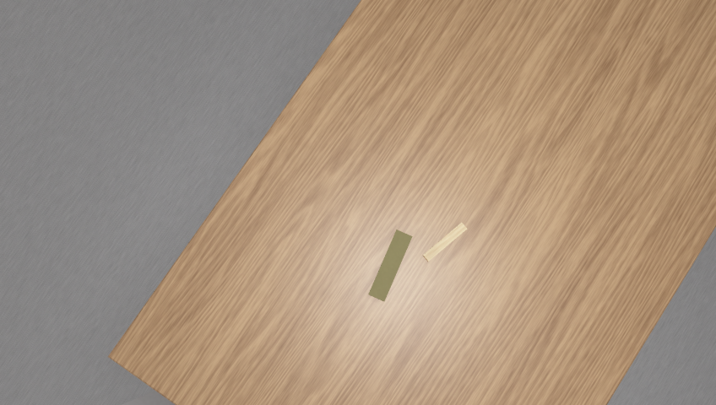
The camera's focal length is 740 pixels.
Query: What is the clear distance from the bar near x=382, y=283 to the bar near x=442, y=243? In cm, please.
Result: 2.2
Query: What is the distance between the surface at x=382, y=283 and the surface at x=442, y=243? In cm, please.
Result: 9.7
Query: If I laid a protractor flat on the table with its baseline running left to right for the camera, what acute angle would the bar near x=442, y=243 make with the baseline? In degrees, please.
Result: 40
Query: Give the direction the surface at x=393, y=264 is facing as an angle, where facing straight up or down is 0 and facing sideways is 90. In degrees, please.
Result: 0
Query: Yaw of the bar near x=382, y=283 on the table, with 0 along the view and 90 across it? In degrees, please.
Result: 23
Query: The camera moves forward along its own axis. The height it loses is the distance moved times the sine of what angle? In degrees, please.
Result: 82
